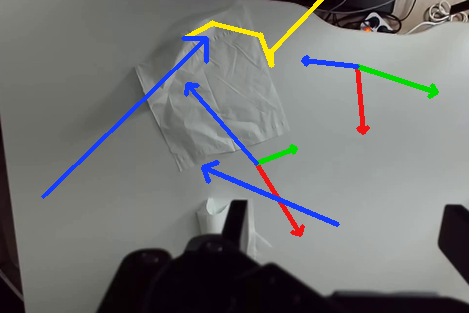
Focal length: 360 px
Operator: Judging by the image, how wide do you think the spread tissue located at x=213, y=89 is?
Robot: Close to 20.6 centimeters.
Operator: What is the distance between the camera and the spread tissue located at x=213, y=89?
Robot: I'd say 59.7 centimeters.
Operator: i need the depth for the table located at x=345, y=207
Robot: Around 67.8 centimeters.
